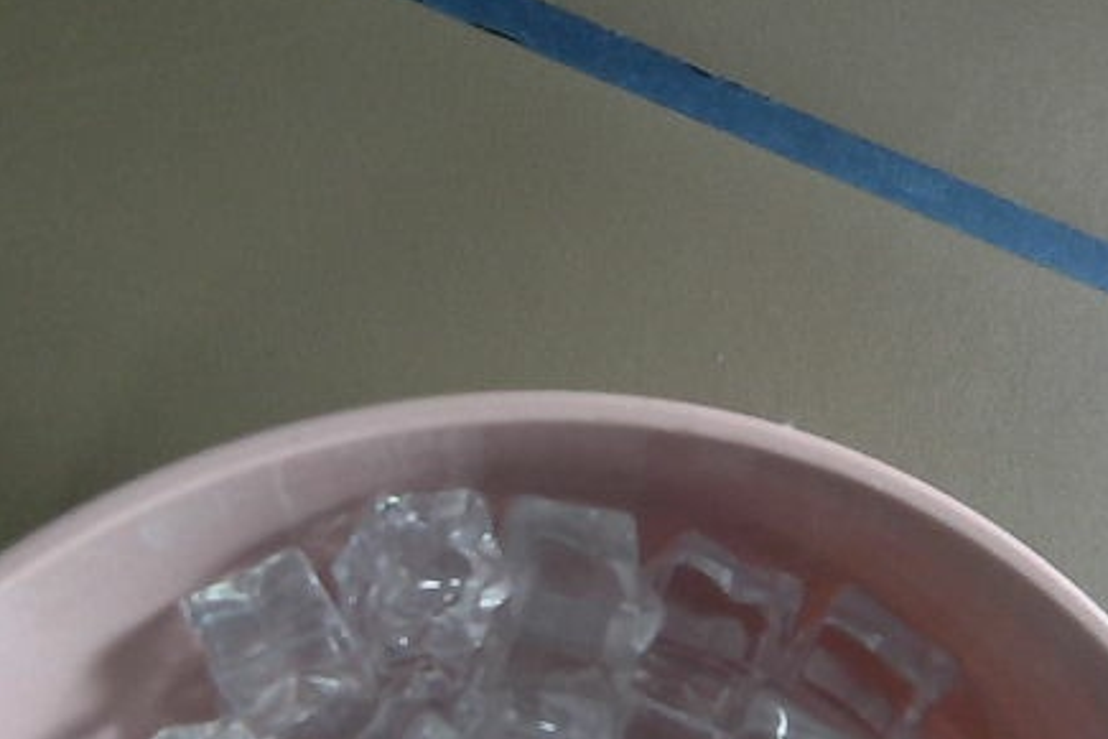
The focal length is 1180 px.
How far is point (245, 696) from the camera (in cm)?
17.2
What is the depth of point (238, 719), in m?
0.17
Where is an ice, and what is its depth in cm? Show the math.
Pixel: (284, 656)
Opposite edges: (243, 572), (310, 712)
Size in pixels = sqrt((310 - 243)^2 + (712 - 572)^2) = 155 px
Physical size ≈ 2.3 cm
Depth = focal length * physical size / size in pixels = 1180 * 2.3 / 155 = 17.5 cm
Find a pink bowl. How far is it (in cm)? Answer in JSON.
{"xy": [52, 658], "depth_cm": 15.4}
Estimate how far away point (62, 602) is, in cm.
14.0
